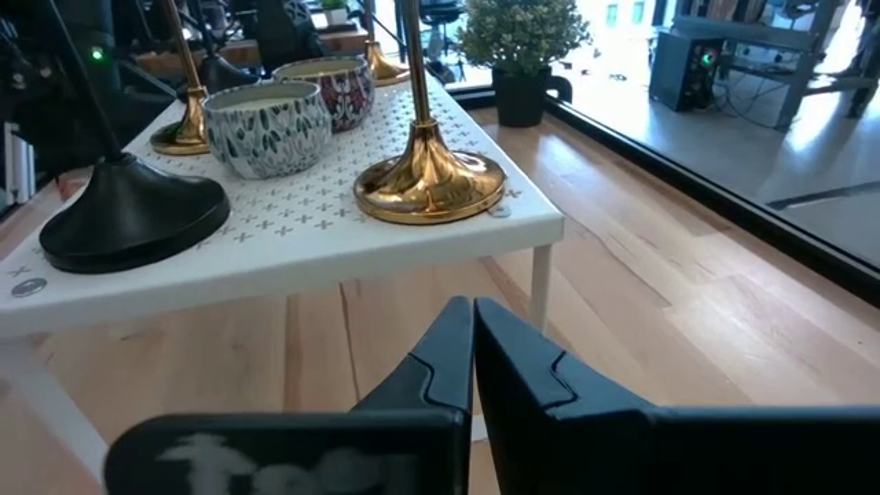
<question>I want a half-size crop that excludes the round patterned candle jar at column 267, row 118. Which half do I discard, right or left?</question>
<answer>left</answer>
<question>Would the claim 'the potted plant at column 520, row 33 sits to the left of the round patterned candle jar from the camera's view' be accurate?</question>
<answer>no</answer>
<question>Which fits the blank to make this true, closer to or farther from: 'the round patterned candle jar is ___ the camera than the potted plant'?</question>
<answer>closer to</answer>
<question>Which of the potted plant or the round patterned candle jar leaves more empty space between itself and the bottom of the image?</question>
<answer>the potted plant</answer>
<question>Is the part of the gold holder at column 179, row 139 lost if only the right half of the frame is kept?</question>
<answer>yes</answer>
<question>Suppose the potted plant and the round patterned candle jar traded spots. Would the potted plant then be nearer the camera than the round patterned candle jar?</question>
<answer>yes</answer>
